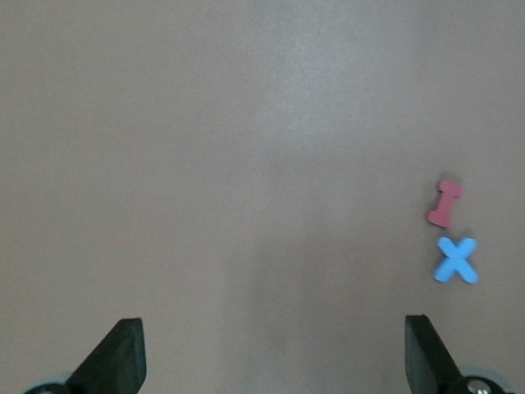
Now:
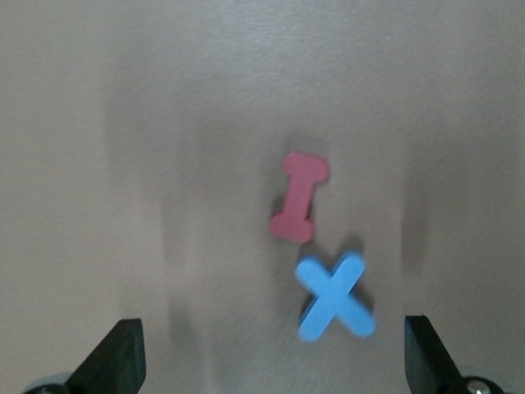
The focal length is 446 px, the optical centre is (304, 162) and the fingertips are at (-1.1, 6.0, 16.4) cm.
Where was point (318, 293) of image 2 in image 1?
[449, 256]
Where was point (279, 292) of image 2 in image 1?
[426, 253]
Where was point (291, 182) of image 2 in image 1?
[442, 194]
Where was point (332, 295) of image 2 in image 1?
[456, 258]
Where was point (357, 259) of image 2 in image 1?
[473, 240]
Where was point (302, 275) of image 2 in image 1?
[441, 245]
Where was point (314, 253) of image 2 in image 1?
[448, 234]
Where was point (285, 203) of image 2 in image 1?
[437, 206]
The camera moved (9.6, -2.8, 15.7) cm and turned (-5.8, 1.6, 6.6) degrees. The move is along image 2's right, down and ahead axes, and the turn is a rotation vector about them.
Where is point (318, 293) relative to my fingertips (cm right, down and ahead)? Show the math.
Match in image 1: (449, 256)
Lens distortion: small
Corrected for the turn = (449, 256) rotated by (5.8, -1.6, -6.6) degrees = (440, 193)
Parallax in x = 440 − 318 = 122 px
Pixels from centre = 440 − 304 = 136 px
Depth = (focal length × move right − pixels from centre × move ahead) / parallax = (446 × 9.6 − 136 × 15.7) / 122 = (4281.6 − 2135.2) / 122 = 2146.4 / 122 = 17.6 cm
Right of the camera = (x − centre x) × depth / focal length = (318 − 304) × 17.6 / 446 = 0.6 cm
Down from the camera = (y − centre y) × depth / focal length = (293 − 162) × 17.6 / 446 = 5.2 cm
From the fingertips = (right, down, depth) − fingertips = (0.6, 5.2, 17.6) − (-1.1, 6.0, 16.4) = (1.7, -0.8, 1.2) cm
Between the fingers? maybe
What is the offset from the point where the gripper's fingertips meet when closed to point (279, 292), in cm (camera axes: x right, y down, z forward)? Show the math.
Match in image 1: (426, 253)
Lens distortion: small
Corrected for the turn = (426, 253) rotated by (5.8, -1.6, -6.6) degrees = (418, 193)
Parallax in x = 418 − 279 = 139 px
Pixels from centre = 418 − 304 = 114 px
Depth = (focal length × move right − pixels from centre × move ahead) / parallax = (446 × 9.6 − 114 × 15.7) / 139 = (4281.6 − 1789.8) / 139 = 2491.8 / 139 = 17.9 cm
Right of the camera = (x − centre x) × depth / focal length = (279 − 304) × 17.9 / 446 = -1.0 cm
Down from the camera = (y − centre y) × depth / focal length = (292 − 162) × 17.9 / 446 = 5.2 cm
From the fingertips = (right, down, depth) − fingertips = (-1.0, 5.2, 17.9) − (-1.1, 6.0, 16.4) = (0.1, -0.8, 1.5) cm
Between the fingers? no
